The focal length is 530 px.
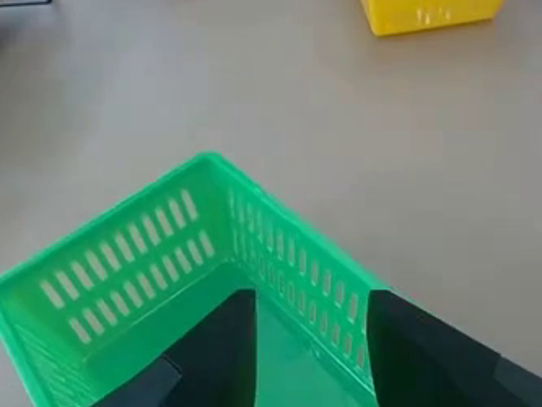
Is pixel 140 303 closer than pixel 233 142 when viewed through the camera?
Yes

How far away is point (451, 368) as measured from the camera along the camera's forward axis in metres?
0.07

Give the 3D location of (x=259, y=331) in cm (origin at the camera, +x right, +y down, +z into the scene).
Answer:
(-0.6, 6.1, 24.8)

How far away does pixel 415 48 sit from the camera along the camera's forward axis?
41.2 centimetres

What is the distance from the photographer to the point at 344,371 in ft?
0.74

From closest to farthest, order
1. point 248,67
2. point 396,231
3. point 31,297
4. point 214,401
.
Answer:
1. point 214,401
2. point 31,297
3. point 396,231
4. point 248,67

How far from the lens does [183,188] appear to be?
23.1 cm

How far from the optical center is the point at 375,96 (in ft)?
1.23

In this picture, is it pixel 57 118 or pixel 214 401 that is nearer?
pixel 214 401

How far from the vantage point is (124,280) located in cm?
23.5

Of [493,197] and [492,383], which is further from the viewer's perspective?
[493,197]

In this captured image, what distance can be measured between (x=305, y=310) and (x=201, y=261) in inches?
2.37

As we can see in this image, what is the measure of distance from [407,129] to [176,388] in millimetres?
308

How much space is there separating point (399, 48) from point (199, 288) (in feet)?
0.86

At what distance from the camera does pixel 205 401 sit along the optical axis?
0.06m

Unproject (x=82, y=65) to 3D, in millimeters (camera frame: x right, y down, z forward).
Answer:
(-158, -114, 440)

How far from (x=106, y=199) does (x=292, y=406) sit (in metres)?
0.18

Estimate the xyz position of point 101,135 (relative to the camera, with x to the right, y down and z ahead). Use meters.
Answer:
(-0.120, -0.047, 0.372)

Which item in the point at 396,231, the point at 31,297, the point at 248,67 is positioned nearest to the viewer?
the point at 31,297

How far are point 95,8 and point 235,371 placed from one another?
0.52 metres

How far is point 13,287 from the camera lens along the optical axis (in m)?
0.20

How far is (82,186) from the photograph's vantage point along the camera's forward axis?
33.7 cm

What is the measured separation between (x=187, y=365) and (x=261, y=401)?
0.550 ft
